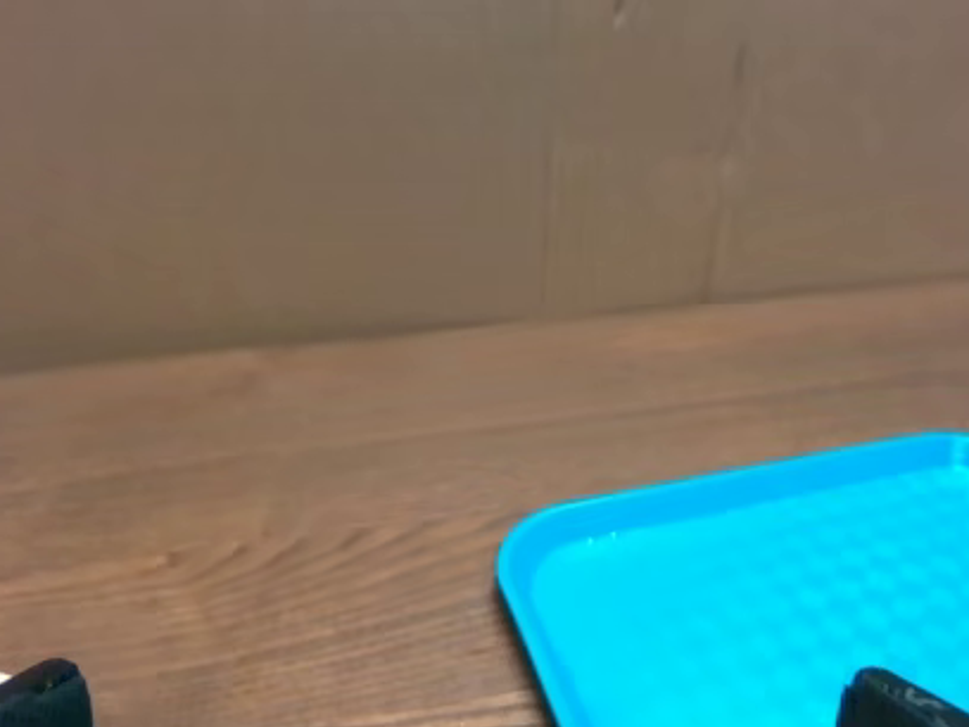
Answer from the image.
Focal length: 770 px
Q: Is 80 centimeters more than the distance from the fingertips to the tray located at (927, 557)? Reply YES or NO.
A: YES
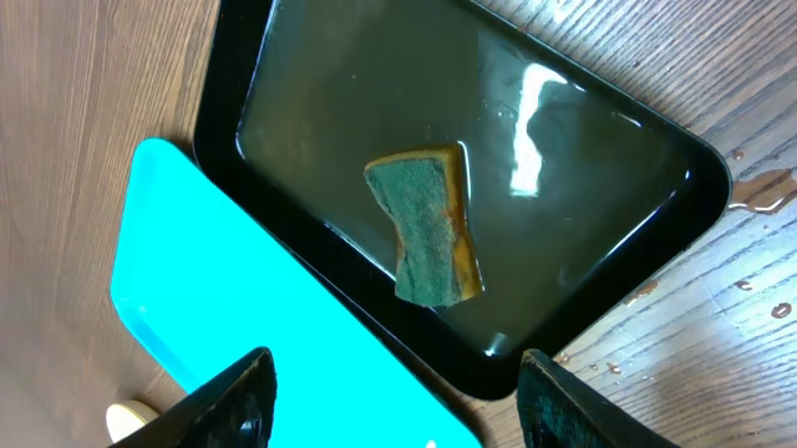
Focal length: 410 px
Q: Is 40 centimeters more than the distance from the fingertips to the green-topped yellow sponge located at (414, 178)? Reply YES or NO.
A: YES
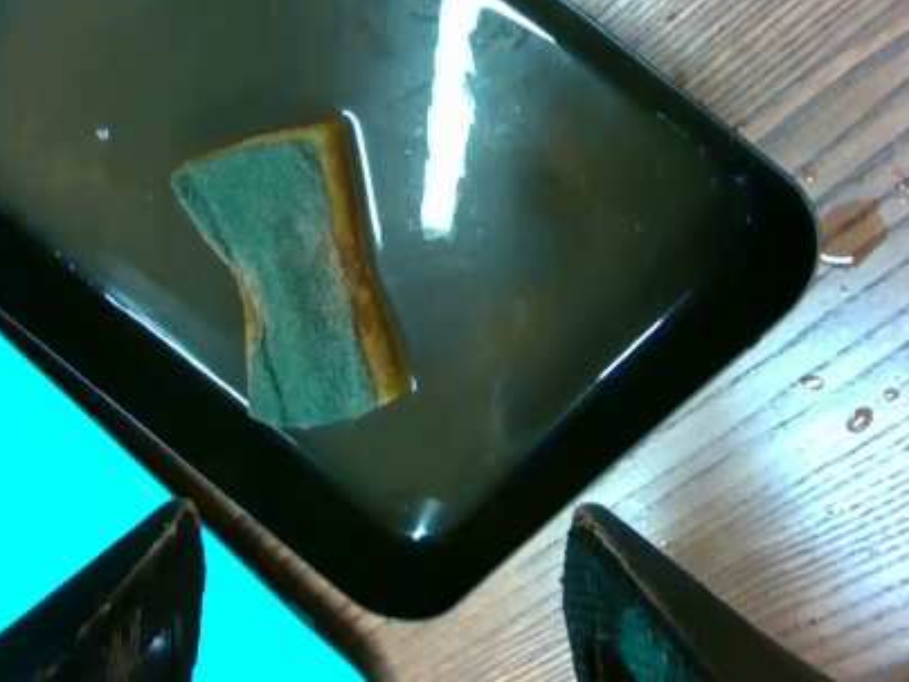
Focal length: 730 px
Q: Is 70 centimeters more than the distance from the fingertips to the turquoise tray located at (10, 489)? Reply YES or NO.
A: YES
